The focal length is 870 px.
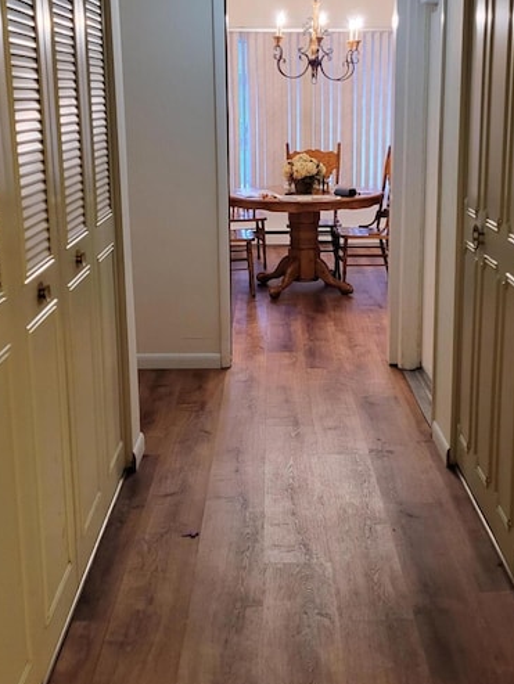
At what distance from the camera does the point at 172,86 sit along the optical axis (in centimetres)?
448

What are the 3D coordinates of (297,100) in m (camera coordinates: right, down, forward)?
(0.37, -2.23, 7.87)

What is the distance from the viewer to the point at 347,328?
5531mm

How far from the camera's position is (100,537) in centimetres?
299

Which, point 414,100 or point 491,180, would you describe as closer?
point 491,180

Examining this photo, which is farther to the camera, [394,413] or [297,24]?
[297,24]

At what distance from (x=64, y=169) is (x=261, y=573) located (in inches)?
54.4

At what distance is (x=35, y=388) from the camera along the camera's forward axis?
6.91 feet

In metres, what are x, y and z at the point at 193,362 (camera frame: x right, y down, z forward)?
(-0.35, 0.11, 4.83)

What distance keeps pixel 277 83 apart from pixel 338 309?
2854 mm

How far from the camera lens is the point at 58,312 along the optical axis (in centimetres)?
235

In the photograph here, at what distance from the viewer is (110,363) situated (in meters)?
3.17

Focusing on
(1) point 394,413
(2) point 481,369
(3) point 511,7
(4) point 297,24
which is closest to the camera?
(3) point 511,7

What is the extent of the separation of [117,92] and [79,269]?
92cm

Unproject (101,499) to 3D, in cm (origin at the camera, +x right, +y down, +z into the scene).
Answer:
(-52, 53, 298)

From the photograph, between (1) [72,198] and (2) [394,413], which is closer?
(1) [72,198]

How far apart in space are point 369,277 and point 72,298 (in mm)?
4691

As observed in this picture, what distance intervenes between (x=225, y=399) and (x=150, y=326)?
76cm

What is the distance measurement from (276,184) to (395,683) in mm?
6280

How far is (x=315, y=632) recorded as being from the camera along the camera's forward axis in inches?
97.5

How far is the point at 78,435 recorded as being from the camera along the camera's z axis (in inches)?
102

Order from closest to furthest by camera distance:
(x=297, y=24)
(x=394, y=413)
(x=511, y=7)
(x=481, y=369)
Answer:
1. (x=511, y=7)
2. (x=481, y=369)
3. (x=394, y=413)
4. (x=297, y=24)

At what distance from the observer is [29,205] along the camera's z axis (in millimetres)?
2077
